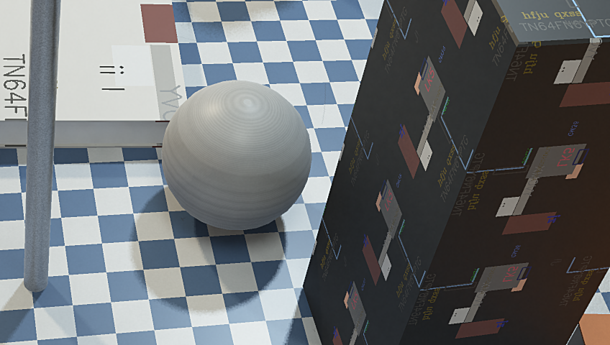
Operator: Does the ball at (236, 155) fit in 3.1cm of space side to side?
Options: Yes | No
Robot: No
Operator: In this picture, how far from the camera is the ball at (236, 155)?
Options: 45.5cm | 21.4cm
Robot: 45.5cm
